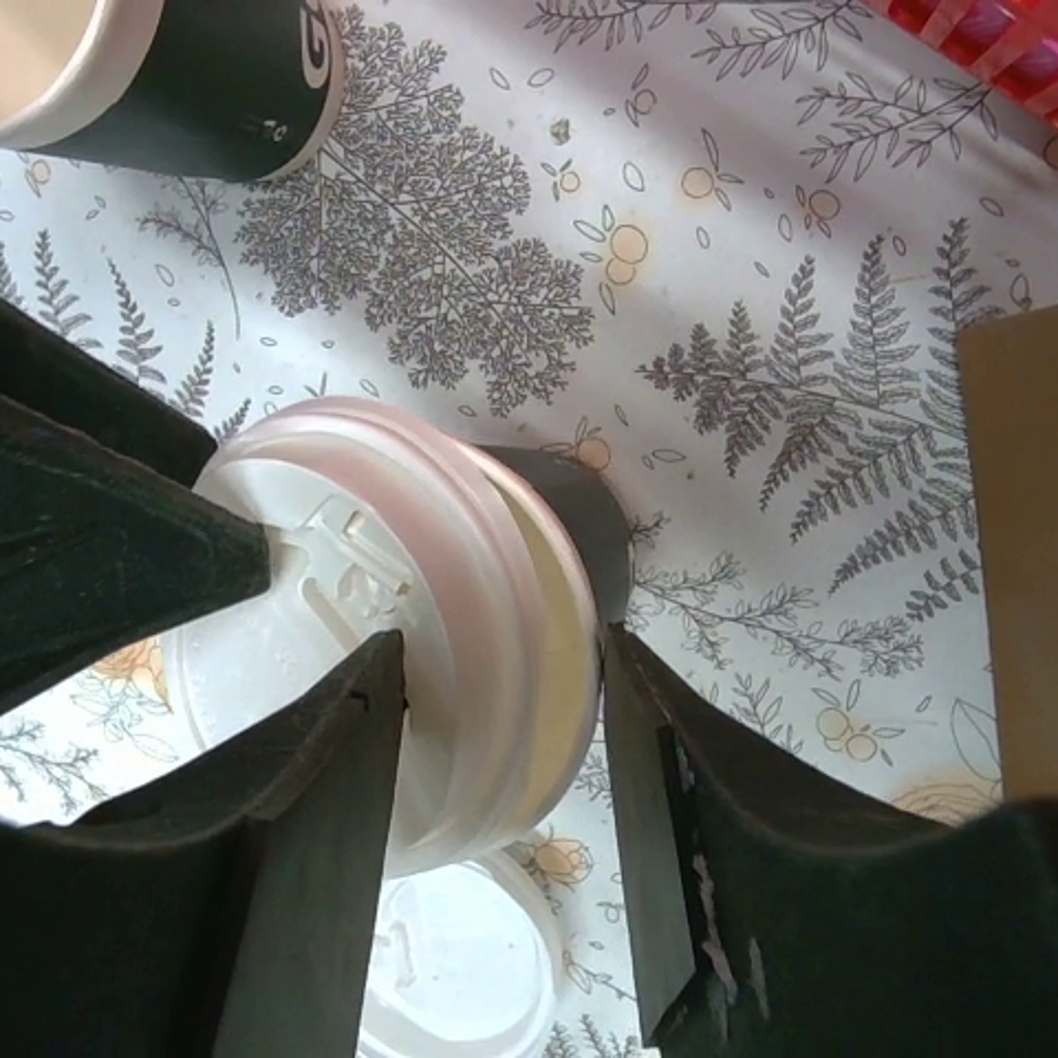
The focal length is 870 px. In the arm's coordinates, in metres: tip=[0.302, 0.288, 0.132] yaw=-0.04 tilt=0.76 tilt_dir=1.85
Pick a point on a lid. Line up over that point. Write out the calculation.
Lid: pixel (468, 946)
Where the gripper would land: (501, 650)
Error right in the picture: about -0.046 m
Error up in the picture: about -0.137 m
Picture right, in the arm's axes = (cos(yaw), sin(yaw)) = (cos(-0.04), sin(-0.04)) = (0.999, -0.040)
Picture up, in the arm's axes = (-sin(yaw), cos(yaw)) = (0.040, 0.999)
Move = error right * picture right + error up * picture up = -0.046 * (0.999, -0.040) + (-0.137) * (0.040, 0.999) = (-0.051, -0.135) m
Goal = tip + move = (0.302, 0.288) + (-0.051, -0.135) = (0.251, 0.153) m
Length of the move = sqrt((-0.051)^2 + (-0.135)^2) = 0.144 m
Lined up to begin with (within 0.02 m)? 0.144 >= 0.02, so no
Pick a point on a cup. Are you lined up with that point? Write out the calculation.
Cup: pixel (223, 89)
Where the gripper would land: (501, 650)
Error right in the picture: about -0.085 m
Error up in the picture: about 0.116 m
Picture right, in the arm's axes = (cos(yaw), sin(yaw)) = (cos(-0.04), sin(-0.04)) = (0.999, -0.040)
Picture up, in the arm's axes = (-sin(yaw), cos(yaw)) = (0.040, 0.999)
Move = error right * picture right + error up * picture up = -0.085 * (0.999, -0.040) + 0.116 * (0.040, 0.999) = (-0.080, 0.119) m
Goal = tip + move = (0.302, 0.288) + (-0.080, 0.119) = (0.222, 0.407) m
Length of the move = sqrt((-0.080)^2 + 0.119^2) = 0.143 m
Lined up (within 0.02 m)? 0.143 >= 0.02, so no
